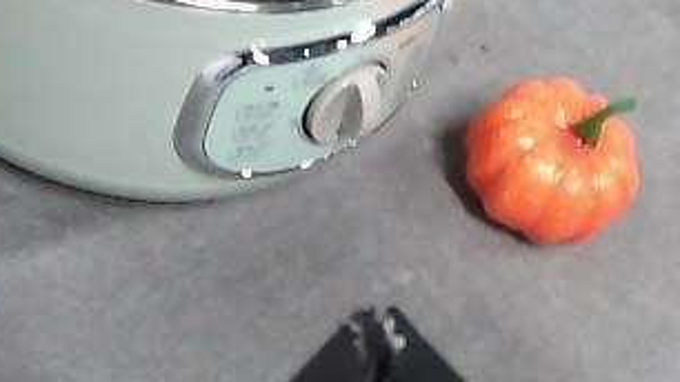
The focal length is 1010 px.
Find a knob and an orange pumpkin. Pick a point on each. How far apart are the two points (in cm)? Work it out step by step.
Knob: pixel (347, 105), depth ≈ 40.9 cm
Orange pumpkin: pixel (554, 176), depth ≈ 46.3 cm
Offset in the image plane ≈ 9.8 cm
Depth offset = 46.3 - 40.9 = 5.4 cm
Total distance = √(offset in the image plane² + depth offset²) = √(9.8² + 5.4²) = 11.2 cm
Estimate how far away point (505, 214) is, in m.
0.48
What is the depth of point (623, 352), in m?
0.47
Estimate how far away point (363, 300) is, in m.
0.45
